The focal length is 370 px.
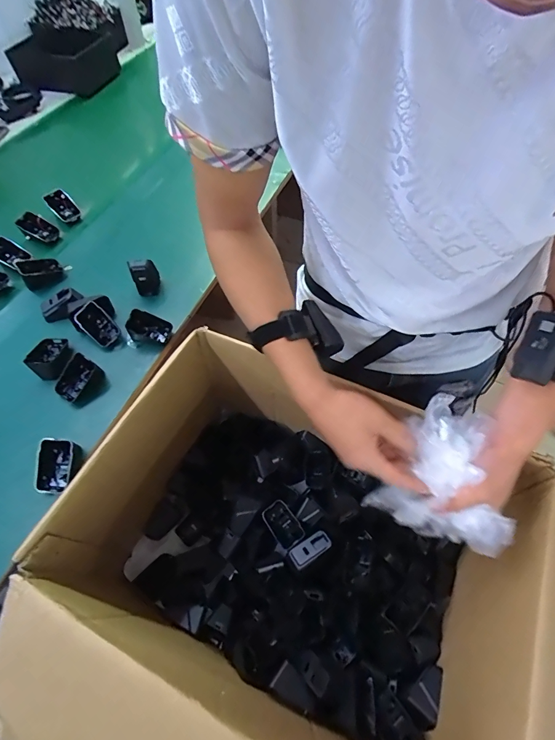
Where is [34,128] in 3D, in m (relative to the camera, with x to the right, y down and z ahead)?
(-0.661, -0.654, 1.011)

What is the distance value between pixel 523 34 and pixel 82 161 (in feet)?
3.68

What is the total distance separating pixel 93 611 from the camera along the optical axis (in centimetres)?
40.9

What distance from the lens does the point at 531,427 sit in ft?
1.26

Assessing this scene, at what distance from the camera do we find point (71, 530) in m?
0.46

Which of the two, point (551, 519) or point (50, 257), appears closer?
point (551, 519)

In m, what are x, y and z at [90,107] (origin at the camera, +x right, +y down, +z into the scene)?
(-0.519, -0.730, 1.035)

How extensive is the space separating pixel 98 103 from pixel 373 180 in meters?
1.14

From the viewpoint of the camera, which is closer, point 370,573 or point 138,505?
point 370,573

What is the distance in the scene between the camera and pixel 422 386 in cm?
55.9

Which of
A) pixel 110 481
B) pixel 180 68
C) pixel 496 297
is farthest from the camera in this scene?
pixel 110 481

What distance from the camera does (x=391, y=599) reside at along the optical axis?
0.55 m

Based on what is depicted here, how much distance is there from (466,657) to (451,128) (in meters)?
0.60

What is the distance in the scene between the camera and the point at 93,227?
0.77m

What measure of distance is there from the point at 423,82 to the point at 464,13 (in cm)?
3.2

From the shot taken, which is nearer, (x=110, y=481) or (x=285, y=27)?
(x=285, y=27)

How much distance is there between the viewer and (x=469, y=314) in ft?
1.39

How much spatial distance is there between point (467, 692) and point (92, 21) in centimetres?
174.7

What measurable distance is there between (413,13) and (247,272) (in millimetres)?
239

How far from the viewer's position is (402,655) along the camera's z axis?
528mm

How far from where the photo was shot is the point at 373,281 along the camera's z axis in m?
0.39

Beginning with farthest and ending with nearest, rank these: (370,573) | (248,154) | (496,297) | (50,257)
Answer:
(50,257) > (370,573) > (496,297) > (248,154)

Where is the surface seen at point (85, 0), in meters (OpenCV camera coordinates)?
(-0.570, -1.097, 1.107)
